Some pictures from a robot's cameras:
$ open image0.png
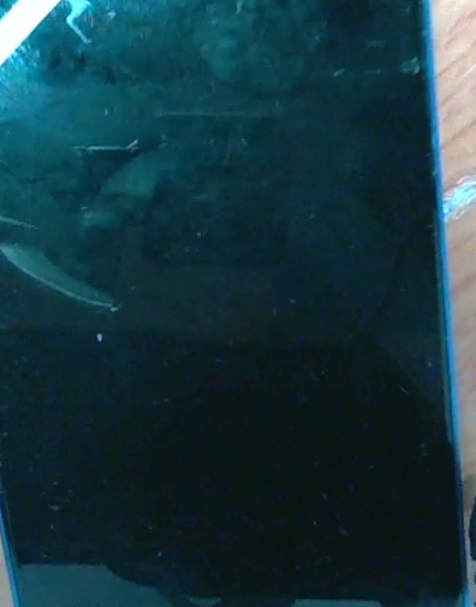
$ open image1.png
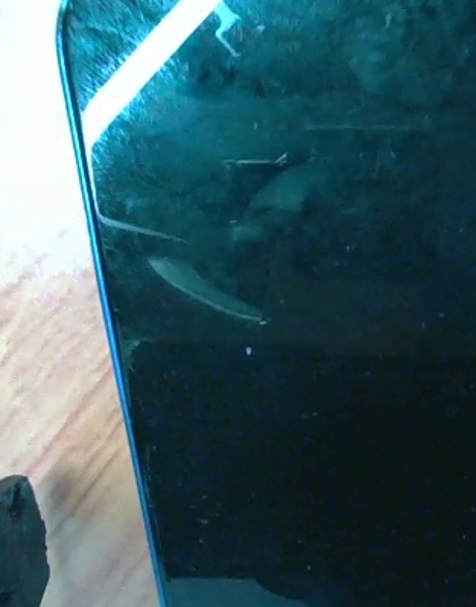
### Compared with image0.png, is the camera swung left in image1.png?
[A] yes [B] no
A

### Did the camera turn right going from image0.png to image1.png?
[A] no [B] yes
A

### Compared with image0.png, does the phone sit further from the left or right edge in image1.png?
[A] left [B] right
A

